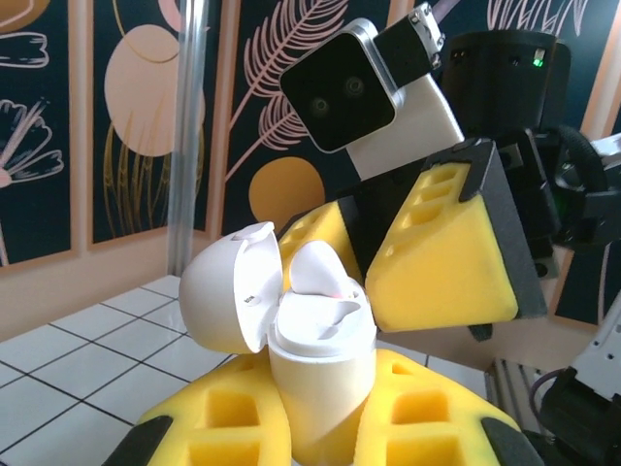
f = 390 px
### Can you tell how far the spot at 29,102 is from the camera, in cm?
55.1 centimetres.

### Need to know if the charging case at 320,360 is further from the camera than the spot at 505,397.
No.

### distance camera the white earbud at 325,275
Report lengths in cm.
8.1 centimetres.

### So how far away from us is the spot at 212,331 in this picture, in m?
0.070 metres.

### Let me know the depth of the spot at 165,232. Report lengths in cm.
89.5 centimetres.

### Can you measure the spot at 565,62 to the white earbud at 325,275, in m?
0.225 metres.

